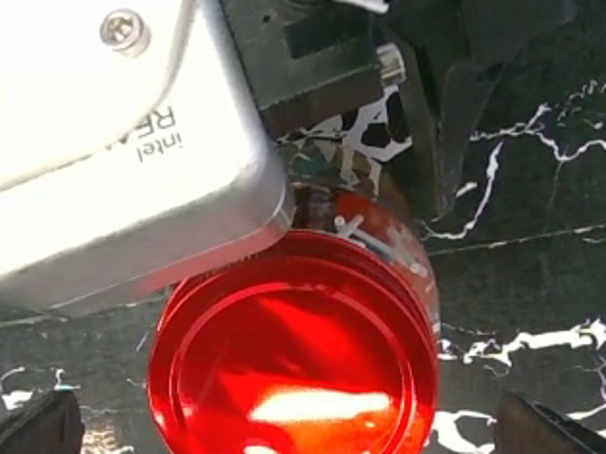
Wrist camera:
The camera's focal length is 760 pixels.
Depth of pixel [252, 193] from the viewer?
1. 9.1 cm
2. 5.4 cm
1. 9.1 cm
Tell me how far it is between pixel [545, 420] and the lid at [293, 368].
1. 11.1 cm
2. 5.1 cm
2. 5.1 cm
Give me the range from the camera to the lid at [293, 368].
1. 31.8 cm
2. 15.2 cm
2. 15.2 cm
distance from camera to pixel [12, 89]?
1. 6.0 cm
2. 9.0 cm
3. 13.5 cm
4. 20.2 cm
2. 9.0 cm
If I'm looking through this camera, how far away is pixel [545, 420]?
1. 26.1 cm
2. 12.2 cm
2. 12.2 cm
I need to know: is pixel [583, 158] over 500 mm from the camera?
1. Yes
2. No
2. No
